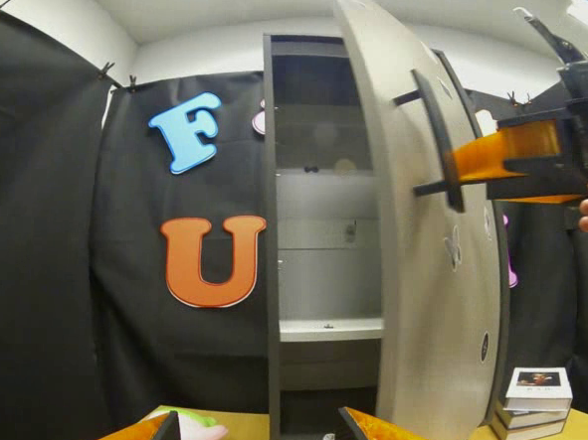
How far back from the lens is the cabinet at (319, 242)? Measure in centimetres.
70.5
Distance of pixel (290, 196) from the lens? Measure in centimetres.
72.1
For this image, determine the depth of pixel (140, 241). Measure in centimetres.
88.3
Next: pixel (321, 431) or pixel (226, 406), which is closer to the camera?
pixel (321, 431)
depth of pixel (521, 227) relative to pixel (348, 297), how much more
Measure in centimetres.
20.3
